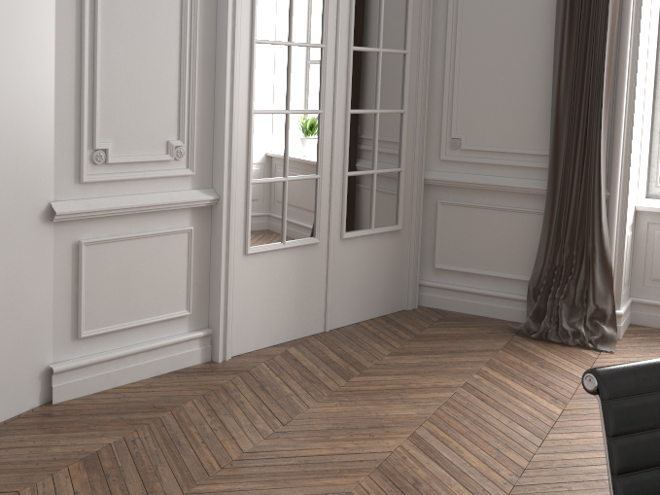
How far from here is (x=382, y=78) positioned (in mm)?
4685

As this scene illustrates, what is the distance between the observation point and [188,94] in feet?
12.4

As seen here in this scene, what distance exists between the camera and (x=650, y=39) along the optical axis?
4.83 metres

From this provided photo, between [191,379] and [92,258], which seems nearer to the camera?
[92,258]

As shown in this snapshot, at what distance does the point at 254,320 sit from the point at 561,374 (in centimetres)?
147

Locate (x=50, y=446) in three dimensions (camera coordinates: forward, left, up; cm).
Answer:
(309, 100, -71)

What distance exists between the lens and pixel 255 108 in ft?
13.2

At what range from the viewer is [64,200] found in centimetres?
339

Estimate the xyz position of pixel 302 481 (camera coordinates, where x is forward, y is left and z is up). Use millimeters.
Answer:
(2956, 94, -775)

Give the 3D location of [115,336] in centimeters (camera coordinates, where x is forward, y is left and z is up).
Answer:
(369, 92, -38)

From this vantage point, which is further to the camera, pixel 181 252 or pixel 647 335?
pixel 647 335

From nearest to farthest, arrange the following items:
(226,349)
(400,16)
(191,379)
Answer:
1. (191,379)
2. (226,349)
3. (400,16)

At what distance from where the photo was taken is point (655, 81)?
5.15m

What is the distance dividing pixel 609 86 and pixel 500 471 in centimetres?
229

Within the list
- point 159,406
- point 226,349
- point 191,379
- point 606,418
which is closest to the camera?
point 606,418

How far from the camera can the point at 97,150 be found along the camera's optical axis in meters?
3.46

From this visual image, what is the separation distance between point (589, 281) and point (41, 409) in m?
2.88

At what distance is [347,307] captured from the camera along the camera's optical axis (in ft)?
15.6

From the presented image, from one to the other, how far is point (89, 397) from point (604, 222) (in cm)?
277

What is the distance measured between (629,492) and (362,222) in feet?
11.5

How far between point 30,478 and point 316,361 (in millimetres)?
1621

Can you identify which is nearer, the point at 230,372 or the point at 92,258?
the point at 92,258

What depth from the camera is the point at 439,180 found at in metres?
5.08
